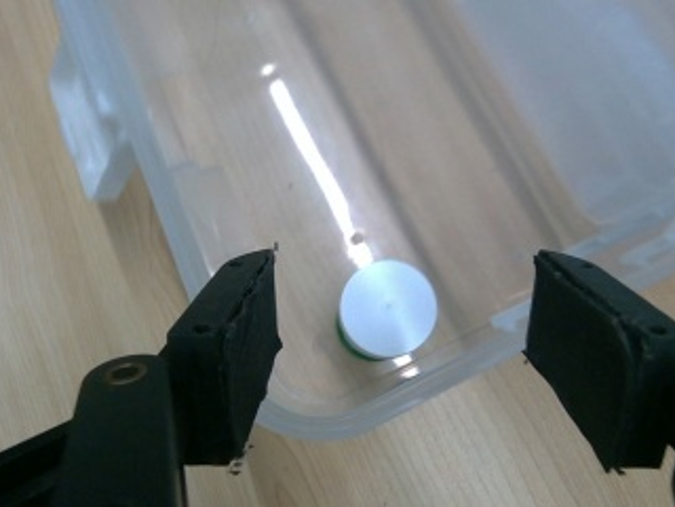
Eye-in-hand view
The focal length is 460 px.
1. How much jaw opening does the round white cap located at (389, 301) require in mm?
40
